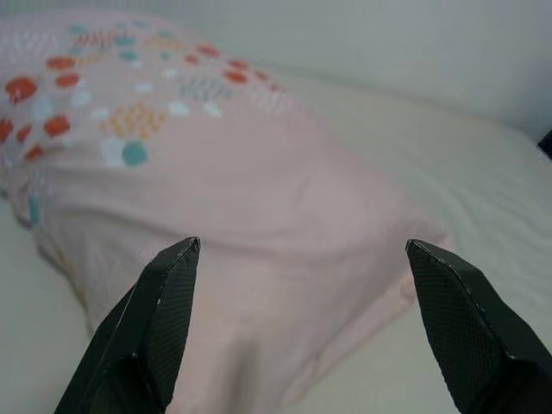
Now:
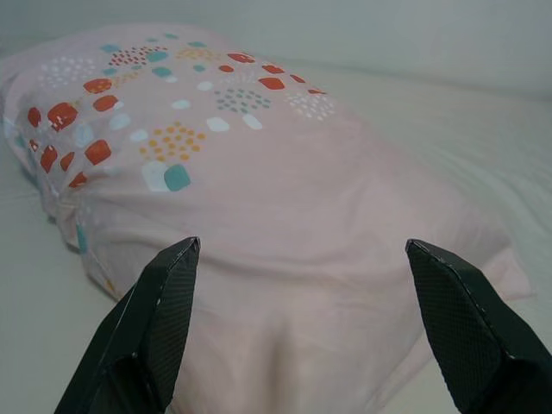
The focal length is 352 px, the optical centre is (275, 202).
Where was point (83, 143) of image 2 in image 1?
[41, 117]
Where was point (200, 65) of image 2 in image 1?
[167, 54]
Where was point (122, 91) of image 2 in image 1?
[85, 70]
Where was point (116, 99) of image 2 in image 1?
[79, 77]
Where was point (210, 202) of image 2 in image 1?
[165, 178]
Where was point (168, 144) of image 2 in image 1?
[128, 123]
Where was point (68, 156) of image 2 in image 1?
[25, 129]
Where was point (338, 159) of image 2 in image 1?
[291, 150]
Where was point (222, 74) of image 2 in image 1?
[187, 64]
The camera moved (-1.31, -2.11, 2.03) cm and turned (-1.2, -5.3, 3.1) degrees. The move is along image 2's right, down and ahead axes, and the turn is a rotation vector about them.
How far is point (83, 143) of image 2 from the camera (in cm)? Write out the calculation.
Same point in image 1: (41, 117)
Lens distortion: small
With the camera's turn undone = (41, 117) rotated by (1.2, 5.3, -3.1) degrees = (80, 125)
Disparity in y = 125 - 143 = -18 px
Pixels from centre = 125 - 202 = -77 px
Depth = (focal length · move down - pixels from centre · move ahead) / disparity = (352 · (-2.11) - (-77) · 2.03) / (-18) = (-742.72 - (-156.31)) / (-18) = -586.41 / (-18) = 32.6 cm
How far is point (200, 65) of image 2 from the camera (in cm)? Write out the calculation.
Same point in image 1: (167, 54)
Lens distortion: small
With the camera's turn undone = (167, 54) rotated by (1.2, 5.3, -3.1) degrees = (193, 54)
Disparity in y = 54 - 65 = -11 px
Pixels from centre = 54 - 202 = -148 px
Depth = (focal length · move down - pixels from centre · move ahead) / disparity = (352 · (-2.11) - (-148) · 2.03) / (-11) = (-742.72 - (-300.44)) / (-11) = -442.28 / (-11) = 40.2 cm
